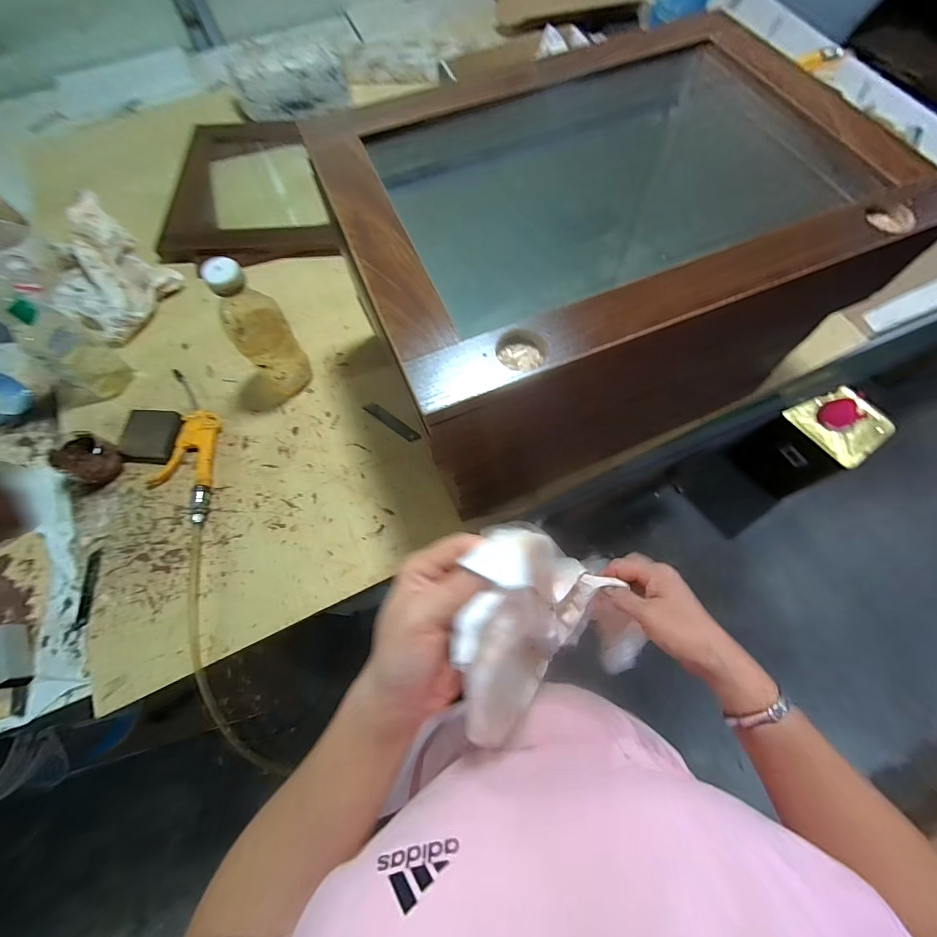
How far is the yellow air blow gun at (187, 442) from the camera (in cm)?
58.8
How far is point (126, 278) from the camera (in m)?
0.635
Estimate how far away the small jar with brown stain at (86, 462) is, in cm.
56.0
